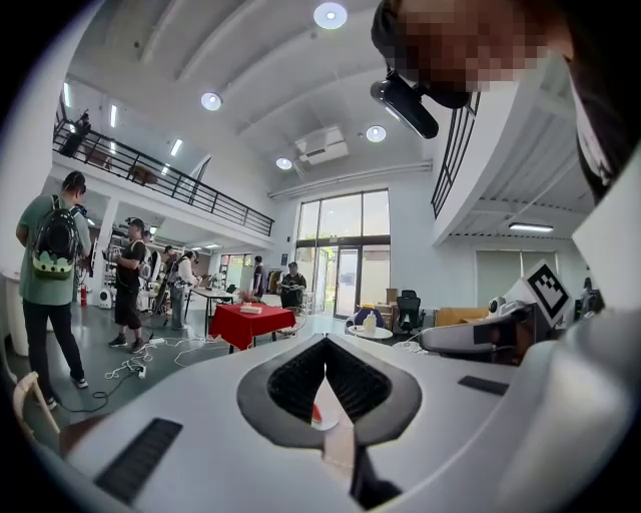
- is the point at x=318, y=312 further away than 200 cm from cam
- yes
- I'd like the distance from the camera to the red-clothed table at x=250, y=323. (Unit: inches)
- about 52.7 in
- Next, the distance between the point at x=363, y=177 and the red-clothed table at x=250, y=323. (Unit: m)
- about 5.114 m
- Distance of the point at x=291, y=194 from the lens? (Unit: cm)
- about 583.8 cm
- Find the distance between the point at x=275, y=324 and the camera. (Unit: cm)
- about 164.4 cm
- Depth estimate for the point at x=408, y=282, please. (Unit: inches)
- about 147.6 in
